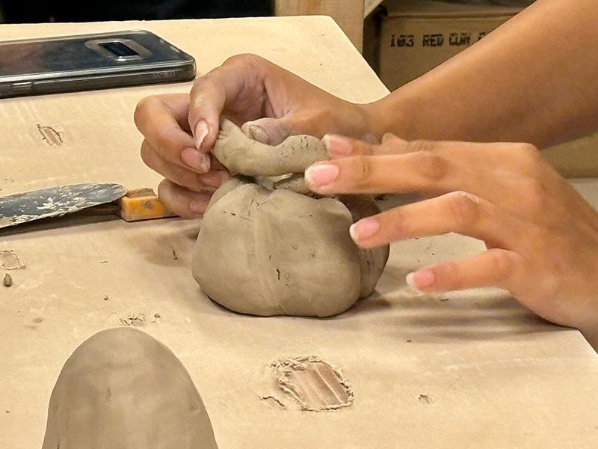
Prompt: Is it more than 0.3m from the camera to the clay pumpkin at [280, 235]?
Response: Yes.

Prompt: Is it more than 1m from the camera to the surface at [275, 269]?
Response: No.

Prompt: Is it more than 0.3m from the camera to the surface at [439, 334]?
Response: Yes.

